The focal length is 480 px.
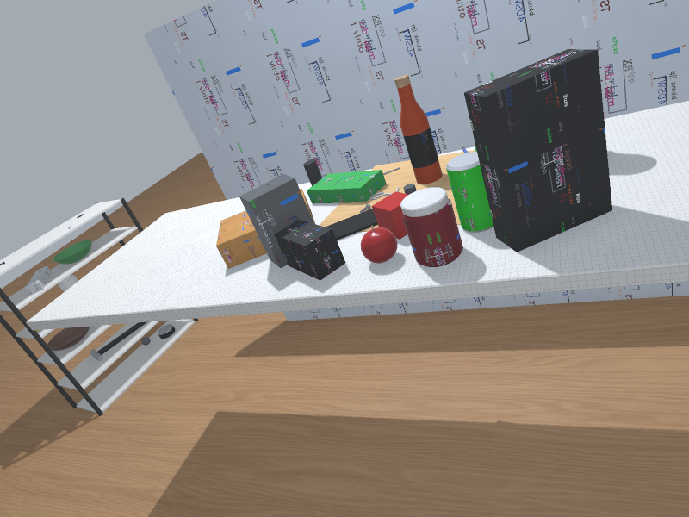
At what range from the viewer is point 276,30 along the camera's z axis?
1.504 meters

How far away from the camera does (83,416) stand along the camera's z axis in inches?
84.46

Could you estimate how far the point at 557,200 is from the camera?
27.75 inches

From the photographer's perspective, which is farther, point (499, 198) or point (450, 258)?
point (450, 258)

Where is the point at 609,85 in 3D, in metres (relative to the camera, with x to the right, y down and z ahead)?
(0.716, -0.467, 1.293)

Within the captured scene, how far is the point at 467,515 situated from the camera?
3.897 ft

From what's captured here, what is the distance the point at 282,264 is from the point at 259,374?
44.56 inches

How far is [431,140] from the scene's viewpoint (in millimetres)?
1034

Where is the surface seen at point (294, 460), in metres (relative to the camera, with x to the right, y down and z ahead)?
(-0.157, 0.642, 1.521)

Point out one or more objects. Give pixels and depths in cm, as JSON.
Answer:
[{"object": "jar", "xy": [431, 227], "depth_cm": 72.7}, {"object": "box", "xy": [347, 187], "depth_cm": 111.6}]

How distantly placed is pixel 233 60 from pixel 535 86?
1240 mm

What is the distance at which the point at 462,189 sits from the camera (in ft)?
2.552

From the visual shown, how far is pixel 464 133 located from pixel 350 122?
14.68 inches

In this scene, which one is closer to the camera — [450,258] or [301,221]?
[450,258]

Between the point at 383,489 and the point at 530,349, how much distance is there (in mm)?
659

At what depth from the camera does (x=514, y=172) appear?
0.671 m

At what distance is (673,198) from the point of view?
0.707 meters

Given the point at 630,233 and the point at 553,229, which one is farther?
the point at 553,229
